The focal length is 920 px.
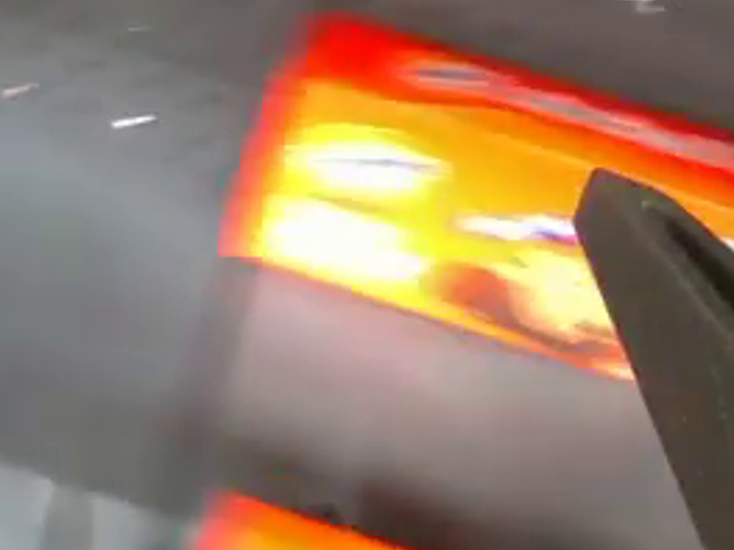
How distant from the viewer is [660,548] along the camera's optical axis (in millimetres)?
384

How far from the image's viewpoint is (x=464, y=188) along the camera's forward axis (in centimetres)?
34.1

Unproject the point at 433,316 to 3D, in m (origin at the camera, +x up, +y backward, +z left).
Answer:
(-0.017, -0.398, -0.026)

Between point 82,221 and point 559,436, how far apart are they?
0.711 ft

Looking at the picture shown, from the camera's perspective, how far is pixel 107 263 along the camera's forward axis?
1.244ft

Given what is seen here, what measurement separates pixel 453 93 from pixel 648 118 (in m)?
0.068

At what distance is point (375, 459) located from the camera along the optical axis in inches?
14.32

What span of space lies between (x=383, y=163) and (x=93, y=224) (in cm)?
13.5

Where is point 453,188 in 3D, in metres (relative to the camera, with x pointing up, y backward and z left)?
(0.032, -0.342, -0.029)

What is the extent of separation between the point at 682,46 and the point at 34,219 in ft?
0.839

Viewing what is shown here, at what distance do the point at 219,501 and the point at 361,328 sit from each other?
10.0 centimetres

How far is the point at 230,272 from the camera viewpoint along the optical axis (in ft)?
1.284

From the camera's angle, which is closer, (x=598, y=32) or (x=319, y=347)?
(x=598, y=32)

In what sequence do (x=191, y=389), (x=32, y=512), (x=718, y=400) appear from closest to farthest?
(x=718, y=400) → (x=32, y=512) → (x=191, y=389)

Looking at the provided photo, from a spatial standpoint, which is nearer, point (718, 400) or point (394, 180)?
point (718, 400)

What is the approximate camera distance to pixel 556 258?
35.9cm

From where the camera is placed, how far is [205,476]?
336 millimetres

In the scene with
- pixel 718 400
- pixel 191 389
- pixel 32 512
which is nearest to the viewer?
pixel 718 400

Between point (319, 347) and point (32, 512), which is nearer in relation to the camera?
point (32, 512)

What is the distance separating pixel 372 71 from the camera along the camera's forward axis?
0.321 metres

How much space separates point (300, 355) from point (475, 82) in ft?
0.423

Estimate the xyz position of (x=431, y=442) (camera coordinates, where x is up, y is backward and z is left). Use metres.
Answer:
(-0.065, -0.375, -0.023)

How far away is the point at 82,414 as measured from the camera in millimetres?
334
